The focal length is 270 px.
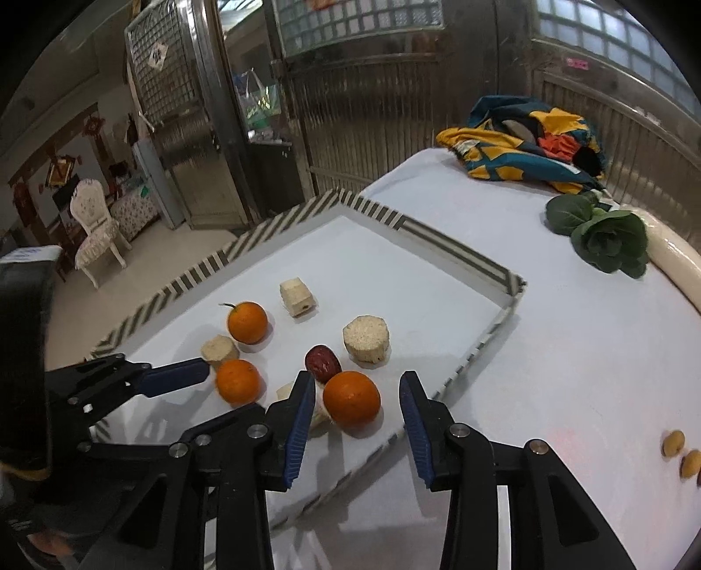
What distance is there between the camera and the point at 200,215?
1.975 metres

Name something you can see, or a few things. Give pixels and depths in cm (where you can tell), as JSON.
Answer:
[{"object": "orange", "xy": [238, 380], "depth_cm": 15.5}, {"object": "red date", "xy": [323, 363], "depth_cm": 16.6}, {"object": "stem", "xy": [229, 304]}]

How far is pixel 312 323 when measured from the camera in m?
0.210

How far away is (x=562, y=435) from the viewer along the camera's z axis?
0.125m

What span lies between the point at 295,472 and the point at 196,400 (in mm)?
146

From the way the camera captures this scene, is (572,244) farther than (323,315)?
Yes

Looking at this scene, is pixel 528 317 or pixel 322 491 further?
pixel 528 317

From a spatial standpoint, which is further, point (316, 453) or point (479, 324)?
point (479, 324)

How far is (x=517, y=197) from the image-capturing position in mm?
313

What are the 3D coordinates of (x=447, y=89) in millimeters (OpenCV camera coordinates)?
(222, -518, 440)

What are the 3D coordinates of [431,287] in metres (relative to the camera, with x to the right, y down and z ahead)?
(0.066, -0.020, 0.219)

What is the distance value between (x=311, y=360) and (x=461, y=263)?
0.141 meters

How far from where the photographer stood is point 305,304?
205 mm

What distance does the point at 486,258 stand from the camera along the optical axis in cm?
18.6

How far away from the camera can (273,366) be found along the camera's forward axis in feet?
0.622

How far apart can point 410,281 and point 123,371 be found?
0.751 ft

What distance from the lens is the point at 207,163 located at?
4.953ft

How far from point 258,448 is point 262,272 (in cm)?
21.4
